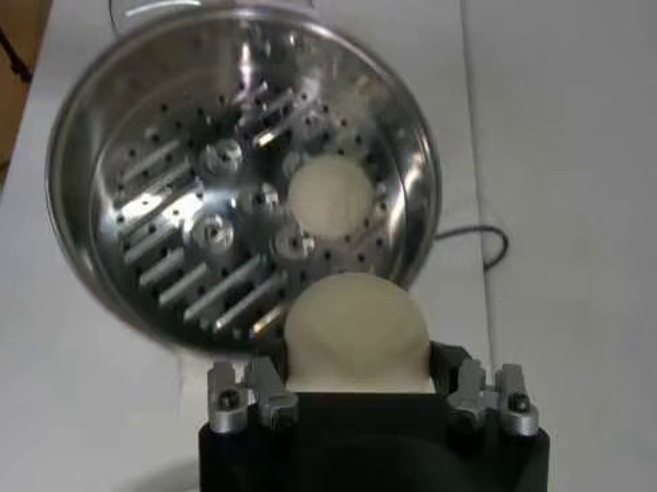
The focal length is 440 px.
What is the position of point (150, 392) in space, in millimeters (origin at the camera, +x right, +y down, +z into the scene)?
(-192, 158, 475)

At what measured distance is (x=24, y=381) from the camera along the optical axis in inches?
18.04

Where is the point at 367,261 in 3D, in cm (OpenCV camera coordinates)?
(3.4, 1.3, 37.8)

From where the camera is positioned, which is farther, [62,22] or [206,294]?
[62,22]

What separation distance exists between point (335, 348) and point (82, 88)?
10.92 inches

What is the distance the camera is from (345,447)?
136 mm

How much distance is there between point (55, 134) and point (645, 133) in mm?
820

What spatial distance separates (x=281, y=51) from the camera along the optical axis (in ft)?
1.315

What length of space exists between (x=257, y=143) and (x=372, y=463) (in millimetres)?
341

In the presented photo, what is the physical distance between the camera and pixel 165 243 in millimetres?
381

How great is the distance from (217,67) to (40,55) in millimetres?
330

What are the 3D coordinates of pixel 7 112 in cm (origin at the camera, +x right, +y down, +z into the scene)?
(-98.2, -40.6, 135.2)

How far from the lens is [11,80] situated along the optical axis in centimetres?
138.2

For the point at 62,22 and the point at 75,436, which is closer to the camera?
the point at 75,436

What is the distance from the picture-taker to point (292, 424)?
0.484ft

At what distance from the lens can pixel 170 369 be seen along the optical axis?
48.5cm

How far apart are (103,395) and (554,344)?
0.544 m

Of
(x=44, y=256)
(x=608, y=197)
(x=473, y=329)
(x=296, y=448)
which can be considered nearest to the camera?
(x=296, y=448)

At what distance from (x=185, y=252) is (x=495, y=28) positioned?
62.4 centimetres

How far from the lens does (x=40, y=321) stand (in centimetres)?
47.8

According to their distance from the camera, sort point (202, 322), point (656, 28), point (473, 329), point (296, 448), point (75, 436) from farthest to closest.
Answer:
point (656, 28), point (473, 329), point (75, 436), point (202, 322), point (296, 448)

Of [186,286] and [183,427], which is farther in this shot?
[183,427]

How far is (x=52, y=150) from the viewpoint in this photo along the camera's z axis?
0.319 m
